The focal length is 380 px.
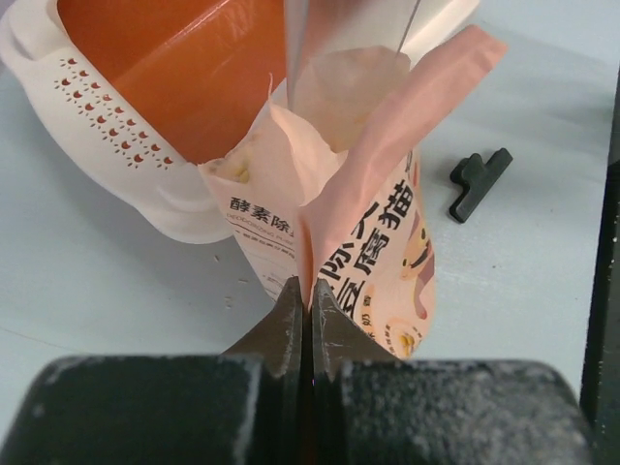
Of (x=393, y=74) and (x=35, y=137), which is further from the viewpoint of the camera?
(x=35, y=137)

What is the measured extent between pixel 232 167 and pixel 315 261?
9.4 cm

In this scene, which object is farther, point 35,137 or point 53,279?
point 35,137

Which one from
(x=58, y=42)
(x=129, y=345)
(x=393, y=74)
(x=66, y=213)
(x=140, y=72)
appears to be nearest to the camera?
(x=393, y=74)

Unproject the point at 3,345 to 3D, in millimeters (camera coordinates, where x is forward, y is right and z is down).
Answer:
(365, -302, 107)

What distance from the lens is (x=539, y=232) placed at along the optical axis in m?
0.413

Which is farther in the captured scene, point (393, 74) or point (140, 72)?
point (140, 72)

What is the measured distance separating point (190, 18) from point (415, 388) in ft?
1.702

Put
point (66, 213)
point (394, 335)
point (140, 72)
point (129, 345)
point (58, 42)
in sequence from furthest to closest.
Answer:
point (140, 72), point (66, 213), point (129, 345), point (58, 42), point (394, 335)

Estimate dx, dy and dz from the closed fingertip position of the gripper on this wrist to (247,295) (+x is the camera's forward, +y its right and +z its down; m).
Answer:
(0.235, -0.065, 0.044)

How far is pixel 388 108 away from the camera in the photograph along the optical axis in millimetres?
104

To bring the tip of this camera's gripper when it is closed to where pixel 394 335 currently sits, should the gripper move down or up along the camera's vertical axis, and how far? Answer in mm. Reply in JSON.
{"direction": "down", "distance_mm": 48}

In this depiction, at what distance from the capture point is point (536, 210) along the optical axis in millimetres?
419

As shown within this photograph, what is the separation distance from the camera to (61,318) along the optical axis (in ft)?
1.224

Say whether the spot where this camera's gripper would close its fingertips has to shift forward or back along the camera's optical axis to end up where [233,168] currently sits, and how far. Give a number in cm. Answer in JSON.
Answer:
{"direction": "forward", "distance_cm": 4.0}

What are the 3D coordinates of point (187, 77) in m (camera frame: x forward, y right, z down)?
(0.432, -0.145, -0.181)

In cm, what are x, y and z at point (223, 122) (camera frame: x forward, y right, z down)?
(42.1, -10.1, -12.6)

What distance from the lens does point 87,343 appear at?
14.51 inches

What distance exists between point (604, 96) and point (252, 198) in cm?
49.5

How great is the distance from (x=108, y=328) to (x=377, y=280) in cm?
28.4

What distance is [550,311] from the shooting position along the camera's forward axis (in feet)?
1.291

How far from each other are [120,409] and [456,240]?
41.3cm

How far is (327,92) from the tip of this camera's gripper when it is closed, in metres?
0.107

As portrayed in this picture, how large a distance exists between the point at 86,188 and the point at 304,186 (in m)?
0.349

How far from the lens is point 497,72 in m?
0.458

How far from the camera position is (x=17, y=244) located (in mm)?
389

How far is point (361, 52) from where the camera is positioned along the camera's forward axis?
0.655ft
